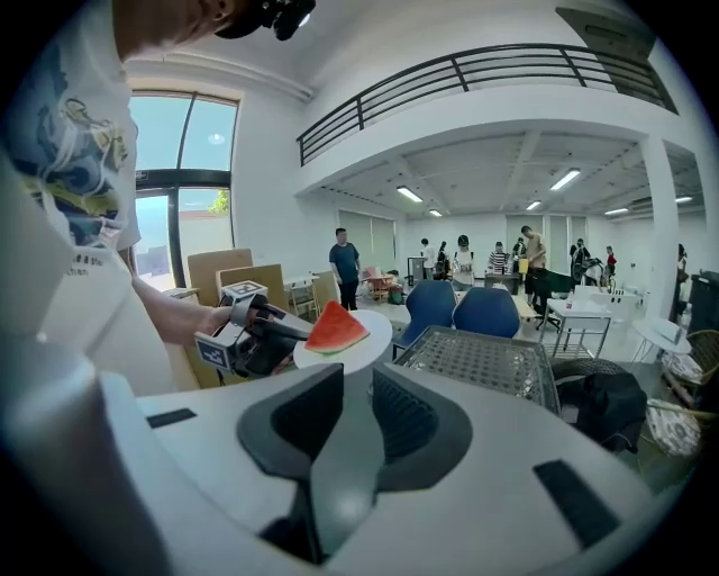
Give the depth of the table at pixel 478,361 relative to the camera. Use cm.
58.4

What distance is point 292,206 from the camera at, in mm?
3094

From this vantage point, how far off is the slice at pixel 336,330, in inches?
8.8

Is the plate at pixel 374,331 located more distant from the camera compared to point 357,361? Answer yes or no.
Yes

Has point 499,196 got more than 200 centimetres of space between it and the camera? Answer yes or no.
Yes

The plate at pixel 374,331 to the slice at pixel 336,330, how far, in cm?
5.7

